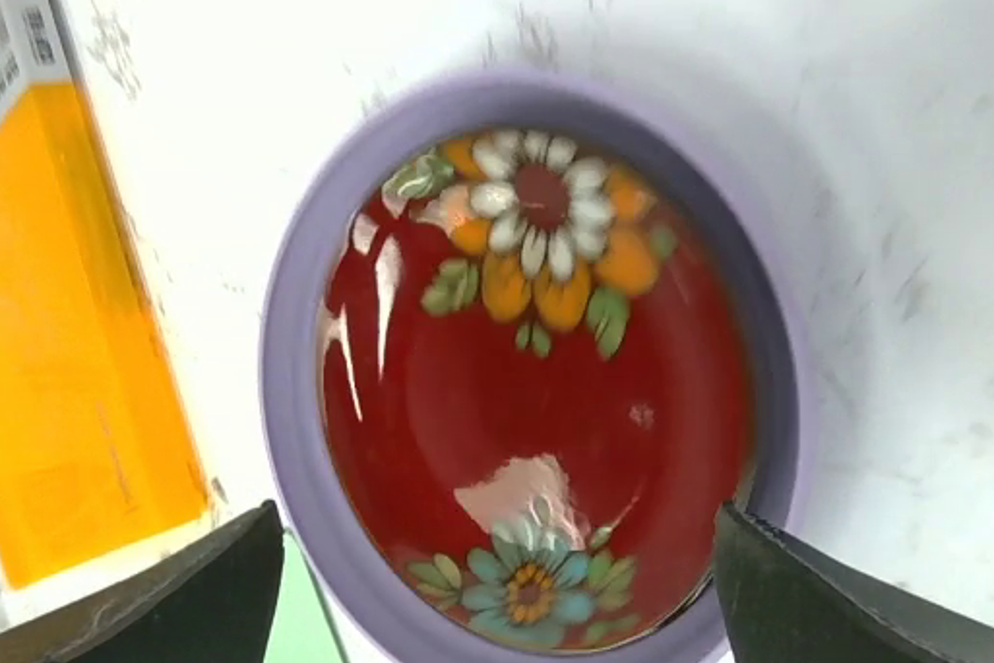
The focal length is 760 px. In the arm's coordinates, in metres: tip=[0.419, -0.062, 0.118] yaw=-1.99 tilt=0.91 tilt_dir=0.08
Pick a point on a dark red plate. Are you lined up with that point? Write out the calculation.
Dark red plate: at (537, 378)
Spot straight below the gripper: (643, 469)
Gap right in the picture: about -0.034 m
Gap up in the picture: about 0.025 m
Picture right, in the arm's axes = (cos(yaw), sin(yaw)) = (cos(-1.99), sin(-1.99)) = (-0.407, -0.913)
Picture up, in the arm's axes = (-sin(yaw), cos(yaw)) = (0.913, -0.407)
Move = gap right * picture right + gap up * picture up = -0.034 * (-0.407, -0.913) + 0.025 * (0.913, -0.407) = (0.037, 0.021) m
Goal = tip + move = (0.419, -0.062) + (0.037, 0.021) = (0.456, -0.041) m
Distance to move = sqrt(0.037^2 + 0.021^2) = 0.043 m
Lined up (within 0.02 m)? 0.043 >= 0.02, so no
